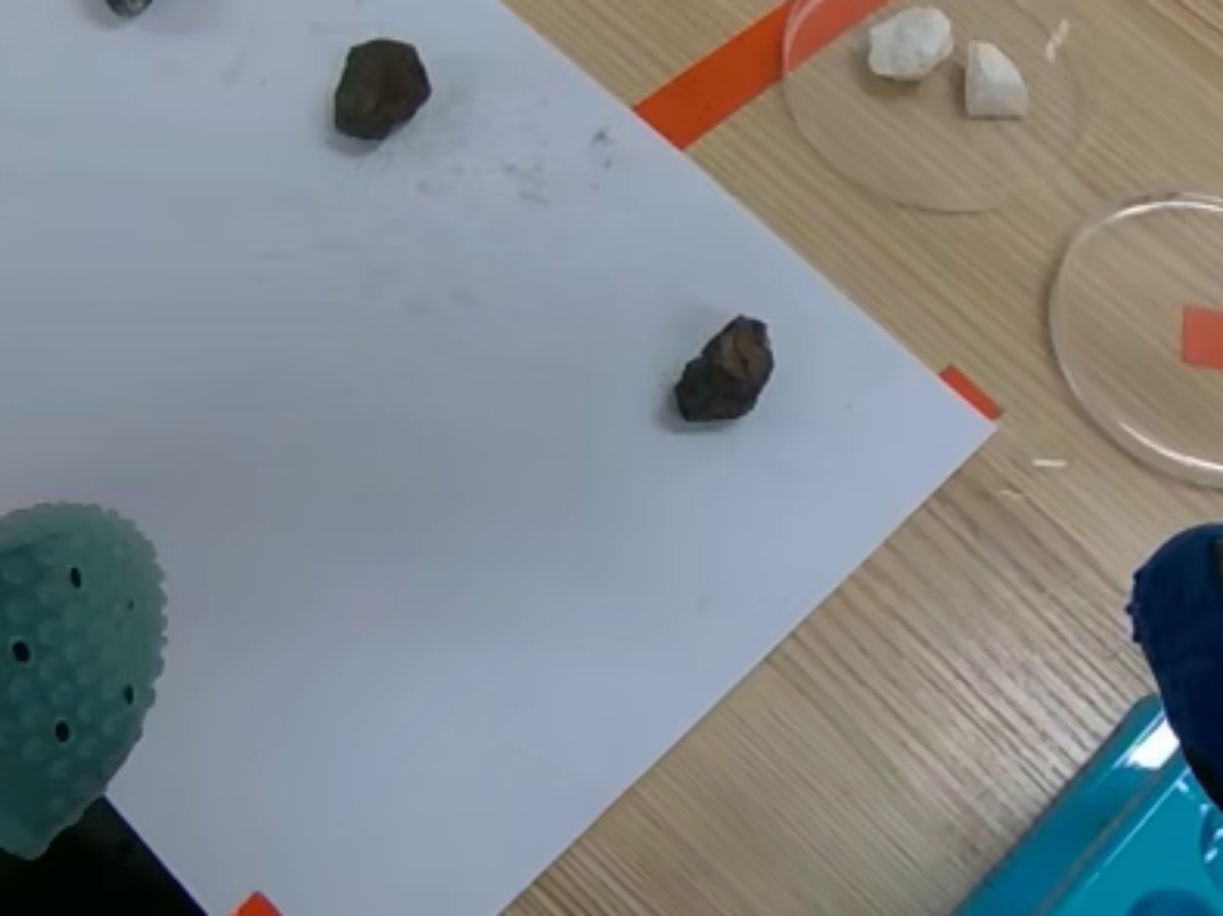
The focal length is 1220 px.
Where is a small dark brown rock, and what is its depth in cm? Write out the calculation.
Location: (386, 85)
Opposite edges: (383, 38), (383, 138)
Size in pixels = 138 - 38 = 100 px
Physical size ≈ 2.6 cm
Depth = focal length × physical size / size in pixels = 1220 × 2.6 / 100 = 31.7 cm
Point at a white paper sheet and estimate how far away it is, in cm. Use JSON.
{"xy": [82, 262], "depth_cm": 30.1}
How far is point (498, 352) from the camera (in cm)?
30.7
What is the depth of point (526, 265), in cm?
31.8
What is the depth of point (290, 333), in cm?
30.1
